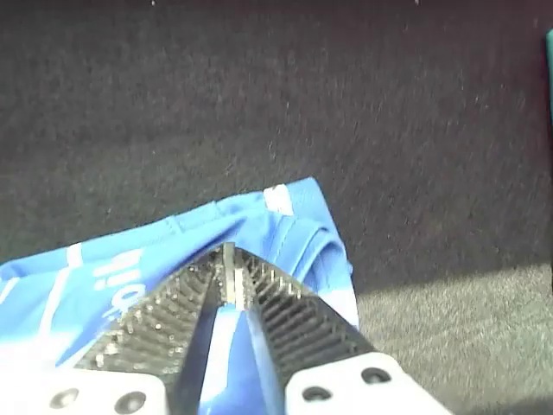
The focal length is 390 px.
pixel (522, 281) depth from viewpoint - 19.7 cm
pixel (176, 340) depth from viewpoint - 8.8 cm
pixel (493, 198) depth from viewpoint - 19.4 cm
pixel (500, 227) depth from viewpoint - 19.5 cm
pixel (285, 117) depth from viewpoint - 18.5 cm
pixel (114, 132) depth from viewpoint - 17.9 cm
